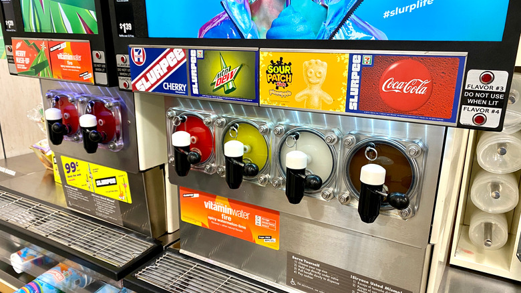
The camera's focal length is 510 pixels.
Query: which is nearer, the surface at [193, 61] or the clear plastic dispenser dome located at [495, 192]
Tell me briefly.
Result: The surface at [193, 61] is nearer.
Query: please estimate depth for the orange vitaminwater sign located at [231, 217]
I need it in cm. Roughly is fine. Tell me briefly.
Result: I'd estimate 105 cm.
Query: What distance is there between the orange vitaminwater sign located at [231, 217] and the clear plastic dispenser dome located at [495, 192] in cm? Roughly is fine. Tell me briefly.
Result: Roughly 60 cm in a straight line.
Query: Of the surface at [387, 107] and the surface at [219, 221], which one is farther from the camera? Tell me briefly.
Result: That's the surface at [219, 221].
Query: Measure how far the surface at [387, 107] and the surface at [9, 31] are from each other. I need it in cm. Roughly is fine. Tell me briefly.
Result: Close to 94 cm.
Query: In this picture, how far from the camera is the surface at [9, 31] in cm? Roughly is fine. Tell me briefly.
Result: Roughly 122 cm from the viewpoint.
